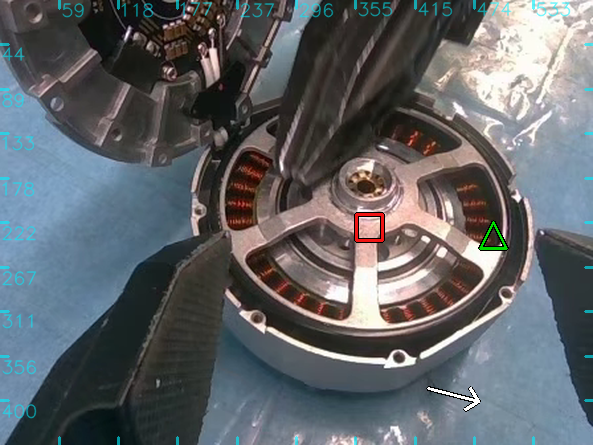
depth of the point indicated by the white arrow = 145 mm
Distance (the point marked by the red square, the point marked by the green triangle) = 33 mm
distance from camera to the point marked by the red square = 134 mm
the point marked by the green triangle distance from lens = 135 mm
